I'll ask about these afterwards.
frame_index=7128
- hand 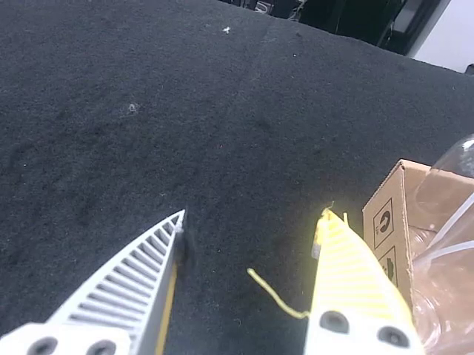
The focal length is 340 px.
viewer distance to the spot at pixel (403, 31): 122.0cm
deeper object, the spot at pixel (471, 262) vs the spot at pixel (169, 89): The spot at pixel (169, 89)
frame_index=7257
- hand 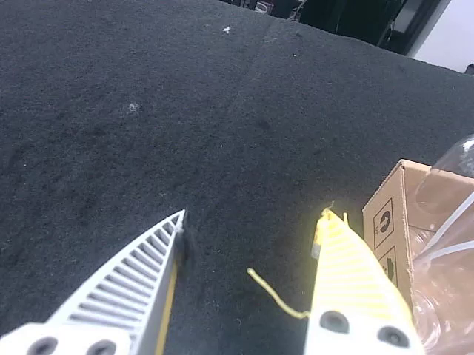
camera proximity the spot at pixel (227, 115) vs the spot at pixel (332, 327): The spot at pixel (332, 327)
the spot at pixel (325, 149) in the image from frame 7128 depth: 27.0cm
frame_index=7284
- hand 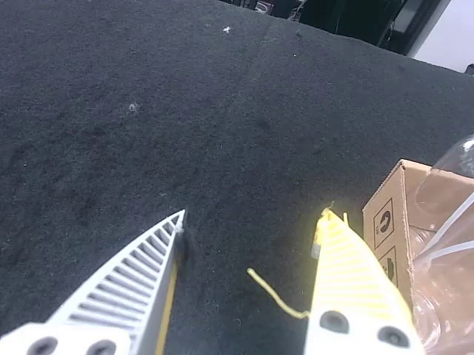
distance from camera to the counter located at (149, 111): 27.5cm
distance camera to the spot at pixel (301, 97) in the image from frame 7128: 31.0cm
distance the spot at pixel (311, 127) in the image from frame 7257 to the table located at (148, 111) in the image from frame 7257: 13.6cm
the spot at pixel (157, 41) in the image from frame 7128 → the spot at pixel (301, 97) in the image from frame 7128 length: 15.7cm
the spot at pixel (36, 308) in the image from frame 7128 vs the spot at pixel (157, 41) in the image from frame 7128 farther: The spot at pixel (157, 41) in the image from frame 7128
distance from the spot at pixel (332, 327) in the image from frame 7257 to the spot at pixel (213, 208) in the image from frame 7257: 14.9cm
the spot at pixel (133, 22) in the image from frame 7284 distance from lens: 36.3cm
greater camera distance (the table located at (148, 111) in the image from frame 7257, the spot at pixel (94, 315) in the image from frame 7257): The table located at (148, 111) in the image from frame 7257
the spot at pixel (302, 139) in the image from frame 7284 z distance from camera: 27.4cm
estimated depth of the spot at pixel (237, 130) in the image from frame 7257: 27.2cm
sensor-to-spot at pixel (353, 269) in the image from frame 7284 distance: 9.6cm
